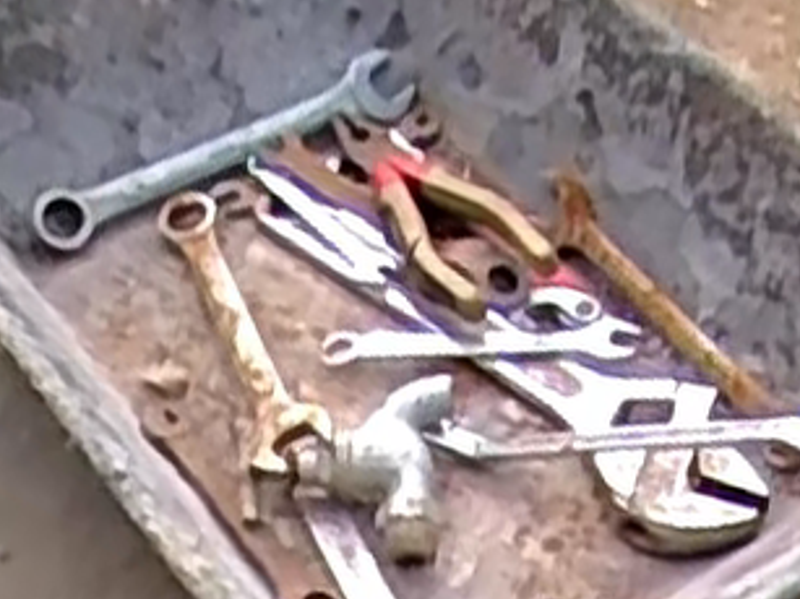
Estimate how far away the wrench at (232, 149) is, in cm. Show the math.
Edge pixels: (33, 227), (408, 76)
Actual span across the line of sight: about 19.3 cm
Apparent span = sqrt((408 - 33)^2 + (227 - 76)^2) = 404 px
Focal length: about 1780 px
Distance from the camera = focal length * actual span / apparent span = 1780 * 19.3 / 404 = 85.0 cm
